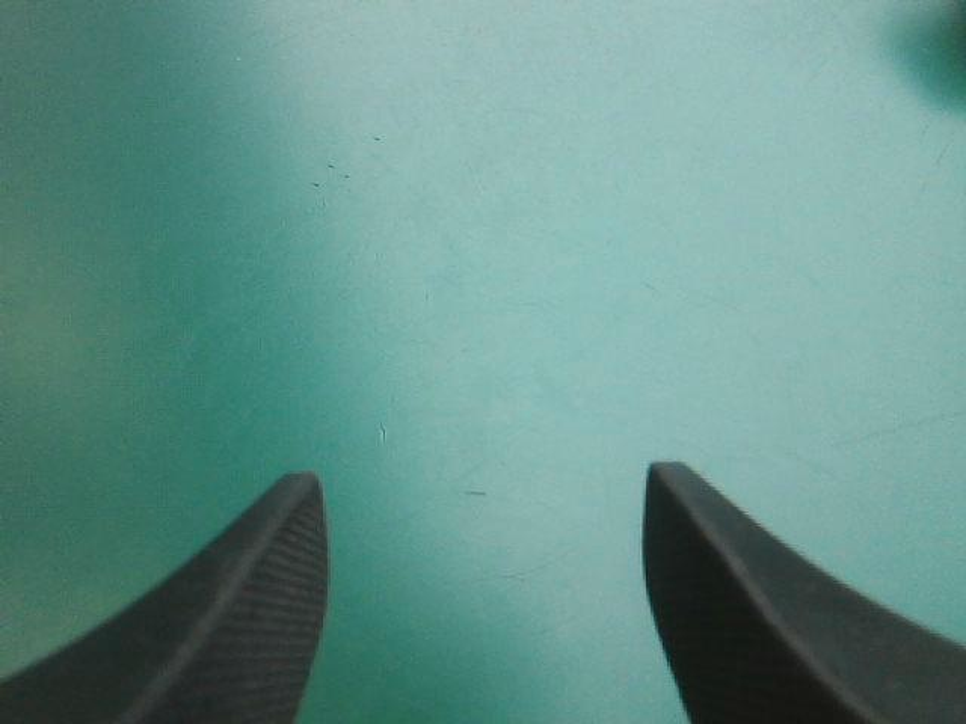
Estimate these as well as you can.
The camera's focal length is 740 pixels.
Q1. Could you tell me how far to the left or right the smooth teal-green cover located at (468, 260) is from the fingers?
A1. 0.3 cm left

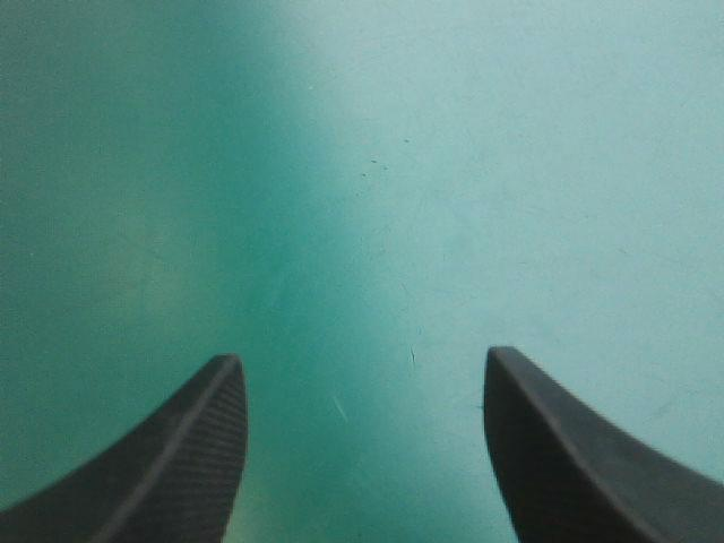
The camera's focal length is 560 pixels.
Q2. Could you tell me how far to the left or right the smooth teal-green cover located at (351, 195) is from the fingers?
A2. 0.3 cm left

